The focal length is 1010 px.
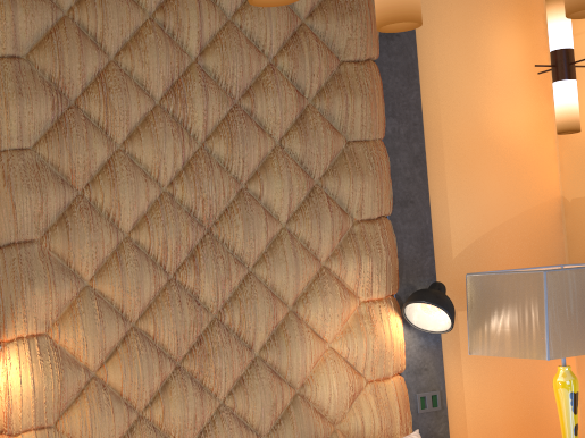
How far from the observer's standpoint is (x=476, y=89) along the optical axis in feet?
13.4

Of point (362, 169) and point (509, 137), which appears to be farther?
point (509, 137)

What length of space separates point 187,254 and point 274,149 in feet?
1.64

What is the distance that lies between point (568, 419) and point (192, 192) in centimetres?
155

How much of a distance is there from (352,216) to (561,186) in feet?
3.48

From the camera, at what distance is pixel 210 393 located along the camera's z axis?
3.38 metres

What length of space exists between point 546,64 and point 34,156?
223 centimetres

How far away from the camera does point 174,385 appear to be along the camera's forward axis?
10.8ft

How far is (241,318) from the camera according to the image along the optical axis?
342 cm

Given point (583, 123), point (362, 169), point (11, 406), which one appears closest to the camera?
point (11, 406)

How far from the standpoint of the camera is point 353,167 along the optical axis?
368 cm

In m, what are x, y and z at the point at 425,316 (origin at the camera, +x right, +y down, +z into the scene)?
(0.49, 0.36, 3.78)

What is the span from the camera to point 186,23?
3410 millimetres

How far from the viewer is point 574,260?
4216mm

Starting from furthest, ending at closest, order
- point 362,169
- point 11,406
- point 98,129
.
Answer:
1. point 362,169
2. point 98,129
3. point 11,406

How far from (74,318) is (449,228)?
156 centimetres

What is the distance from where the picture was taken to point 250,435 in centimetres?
342

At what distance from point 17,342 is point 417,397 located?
4.99ft

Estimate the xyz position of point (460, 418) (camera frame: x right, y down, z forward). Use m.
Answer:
(0.65, 0.77, 3.93)

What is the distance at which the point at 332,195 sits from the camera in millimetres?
3664

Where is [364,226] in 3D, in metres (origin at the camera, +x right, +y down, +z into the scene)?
(0.26, 0.03, 3.70)

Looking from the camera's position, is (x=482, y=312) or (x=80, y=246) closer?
(x=80, y=246)

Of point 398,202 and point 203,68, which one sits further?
point 398,202
